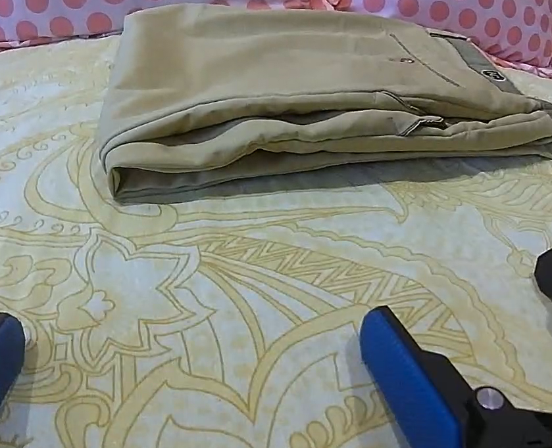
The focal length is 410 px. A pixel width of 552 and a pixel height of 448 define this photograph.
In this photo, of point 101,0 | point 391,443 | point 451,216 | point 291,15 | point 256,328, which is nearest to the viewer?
point 391,443

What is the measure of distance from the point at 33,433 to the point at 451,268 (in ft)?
0.48

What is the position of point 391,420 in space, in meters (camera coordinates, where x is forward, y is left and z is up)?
(0.097, -0.033, -0.052)

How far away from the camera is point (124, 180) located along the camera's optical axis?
15.8 cm

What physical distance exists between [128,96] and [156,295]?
0.373 feet

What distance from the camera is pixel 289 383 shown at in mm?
104

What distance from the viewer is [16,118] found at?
20.5 cm

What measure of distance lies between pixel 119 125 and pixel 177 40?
131 millimetres

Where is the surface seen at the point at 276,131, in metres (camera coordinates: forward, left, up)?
(0.162, -0.001, 0.037)

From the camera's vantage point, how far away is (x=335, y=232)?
0.15 m

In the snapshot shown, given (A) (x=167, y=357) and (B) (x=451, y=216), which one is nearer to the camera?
(A) (x=167, y=357)

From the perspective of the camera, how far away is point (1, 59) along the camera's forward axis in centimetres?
30.2

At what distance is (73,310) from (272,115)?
114mm

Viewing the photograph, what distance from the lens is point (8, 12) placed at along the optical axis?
322 millimetres

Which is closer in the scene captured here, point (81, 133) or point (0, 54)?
point (81, 133)

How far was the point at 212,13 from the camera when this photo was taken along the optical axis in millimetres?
288

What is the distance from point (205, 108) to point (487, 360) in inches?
5.70

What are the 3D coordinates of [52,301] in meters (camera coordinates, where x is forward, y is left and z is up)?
(0.112, 0.069, -0.026)

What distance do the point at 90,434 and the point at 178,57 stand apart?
8.89 inches

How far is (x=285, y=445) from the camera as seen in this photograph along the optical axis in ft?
0.30

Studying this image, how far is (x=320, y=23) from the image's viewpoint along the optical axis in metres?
0.32

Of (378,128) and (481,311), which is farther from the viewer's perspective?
(378,128)

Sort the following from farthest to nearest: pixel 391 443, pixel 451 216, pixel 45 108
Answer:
1. pixel 45 108
2. pixel 451 216
3. pixel 391 443
